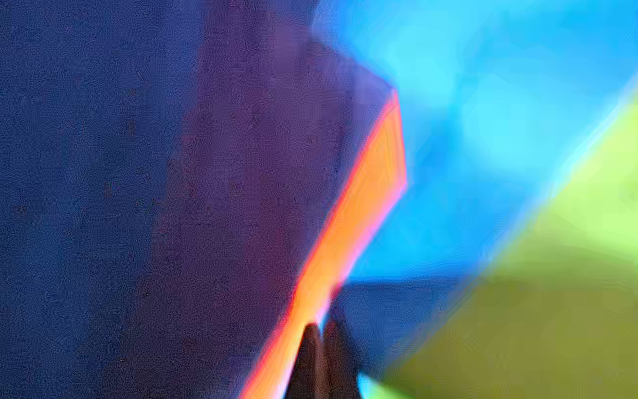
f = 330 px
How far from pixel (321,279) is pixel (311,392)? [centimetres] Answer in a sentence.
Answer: The estimated distance from pixel (321,279) to pixel (311,392) is 3 centimeters.
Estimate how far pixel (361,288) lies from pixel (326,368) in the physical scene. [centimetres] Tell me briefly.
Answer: Straight-line distance, pixel (326,368) to pixel (361,288): 2 centimeters.
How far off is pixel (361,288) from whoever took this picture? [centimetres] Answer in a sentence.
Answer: The distance between the lens and pixel (361,288) is 10 centimeters.
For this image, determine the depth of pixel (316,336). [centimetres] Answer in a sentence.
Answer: The camera sees pixel (316,336) at a depth of 9 centimeters.
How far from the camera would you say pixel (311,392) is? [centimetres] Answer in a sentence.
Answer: Relative to the camera, pixel (311,392) sits at a depth of 7 centimeters.
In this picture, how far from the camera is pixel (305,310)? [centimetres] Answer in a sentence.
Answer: Judging by eye, pixel (305,310) is 10 centimeters from the camera.
